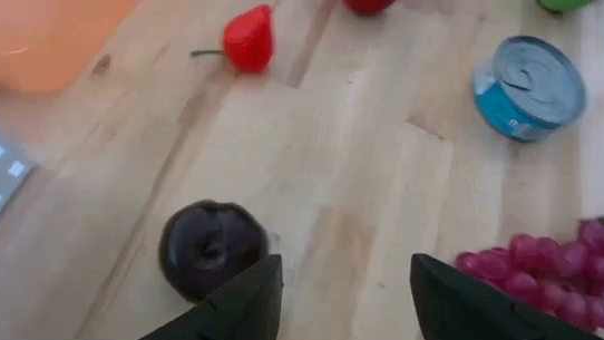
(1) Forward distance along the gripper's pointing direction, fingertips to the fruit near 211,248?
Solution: 57 millimeters.
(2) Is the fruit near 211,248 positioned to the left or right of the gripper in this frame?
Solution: Left.
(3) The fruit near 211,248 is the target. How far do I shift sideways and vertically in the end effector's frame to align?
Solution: Left 60 millimeters, down 23 millimeters.
